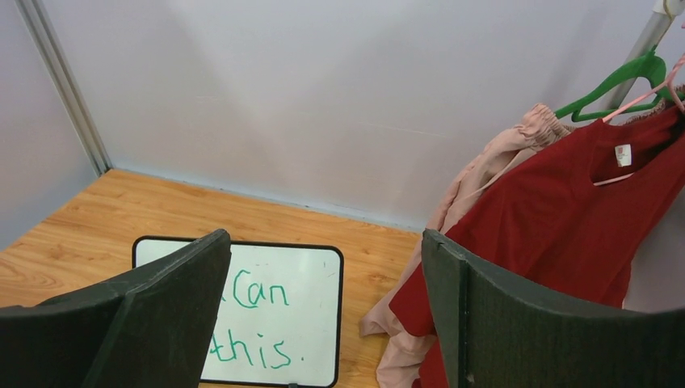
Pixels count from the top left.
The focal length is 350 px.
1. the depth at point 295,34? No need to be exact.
around 0.62 m
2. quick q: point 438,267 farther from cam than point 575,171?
no
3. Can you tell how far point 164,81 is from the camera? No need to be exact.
around 0.74 m
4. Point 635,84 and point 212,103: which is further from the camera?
point 212,103
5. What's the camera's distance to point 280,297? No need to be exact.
around 0.49 m
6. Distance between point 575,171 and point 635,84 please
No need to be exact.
around 0.16 m
